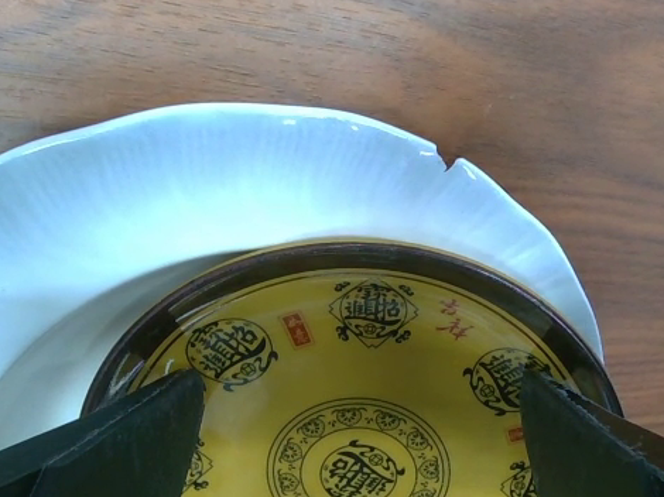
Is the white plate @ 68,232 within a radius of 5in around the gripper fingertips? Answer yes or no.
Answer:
yes
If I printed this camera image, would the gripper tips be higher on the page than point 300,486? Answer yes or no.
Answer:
yes
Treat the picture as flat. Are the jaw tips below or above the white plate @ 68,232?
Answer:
below
